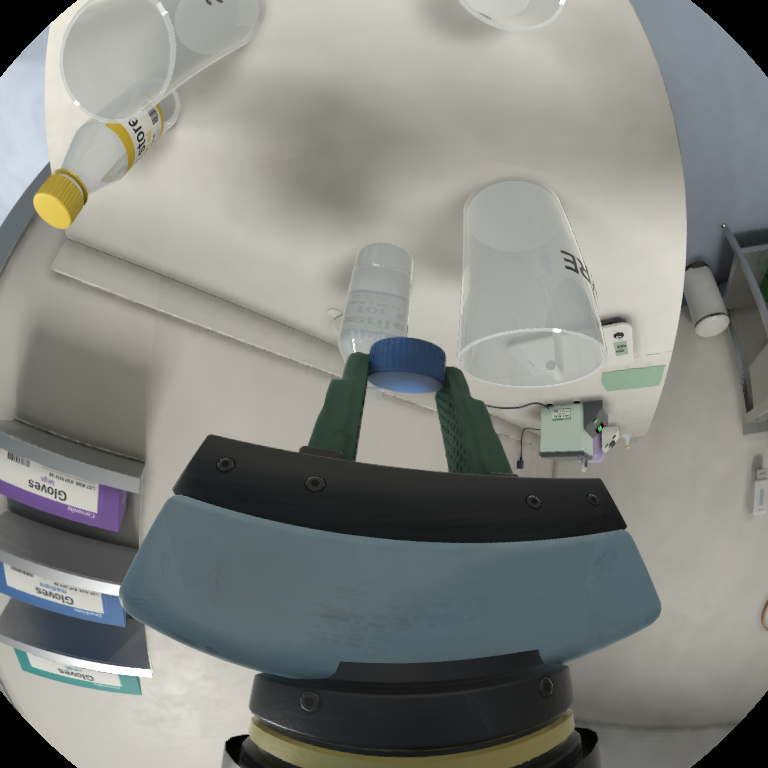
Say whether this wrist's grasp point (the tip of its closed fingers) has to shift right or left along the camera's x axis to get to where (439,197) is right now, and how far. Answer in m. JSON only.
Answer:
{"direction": "right", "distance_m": 0.039}

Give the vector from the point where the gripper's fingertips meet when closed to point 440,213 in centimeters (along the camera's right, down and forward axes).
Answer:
(4.3, -15.7, 9.3)

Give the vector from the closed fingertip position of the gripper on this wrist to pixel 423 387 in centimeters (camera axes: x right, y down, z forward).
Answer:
(0.9, 0.6, -0.6)

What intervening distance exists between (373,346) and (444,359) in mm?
34

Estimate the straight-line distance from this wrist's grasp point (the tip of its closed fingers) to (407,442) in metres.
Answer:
0.60

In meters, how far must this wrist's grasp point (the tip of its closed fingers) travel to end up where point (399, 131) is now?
0.19

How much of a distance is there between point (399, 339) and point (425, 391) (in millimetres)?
36

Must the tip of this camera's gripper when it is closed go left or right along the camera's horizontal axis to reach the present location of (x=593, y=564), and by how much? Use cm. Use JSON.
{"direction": "right", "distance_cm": 3.5}

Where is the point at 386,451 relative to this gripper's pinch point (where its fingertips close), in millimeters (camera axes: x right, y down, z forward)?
(-4, 161, 527)

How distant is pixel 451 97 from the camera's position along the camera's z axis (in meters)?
0.13

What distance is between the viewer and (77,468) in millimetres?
186

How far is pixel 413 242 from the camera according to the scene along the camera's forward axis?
0.29 metres

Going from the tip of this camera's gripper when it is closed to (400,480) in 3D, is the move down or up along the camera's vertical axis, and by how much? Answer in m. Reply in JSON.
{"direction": "down", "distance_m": 0.025}

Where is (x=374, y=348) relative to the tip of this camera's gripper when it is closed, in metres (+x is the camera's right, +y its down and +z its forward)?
(-0.015, -0.013, -0.015)

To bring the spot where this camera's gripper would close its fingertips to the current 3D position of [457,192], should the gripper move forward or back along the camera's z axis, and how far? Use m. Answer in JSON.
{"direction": "forward", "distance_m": 0.065}

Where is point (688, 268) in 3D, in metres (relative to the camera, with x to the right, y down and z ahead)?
(1.743, -0.661, 0.951)

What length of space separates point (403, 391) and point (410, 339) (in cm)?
3.7

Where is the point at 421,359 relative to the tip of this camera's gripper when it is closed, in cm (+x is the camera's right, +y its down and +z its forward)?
(0.6, -0.7, -2.4)

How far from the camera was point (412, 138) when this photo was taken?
0.559ft

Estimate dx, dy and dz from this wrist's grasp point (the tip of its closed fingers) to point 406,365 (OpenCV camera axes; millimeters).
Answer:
(-1, -4, -26)
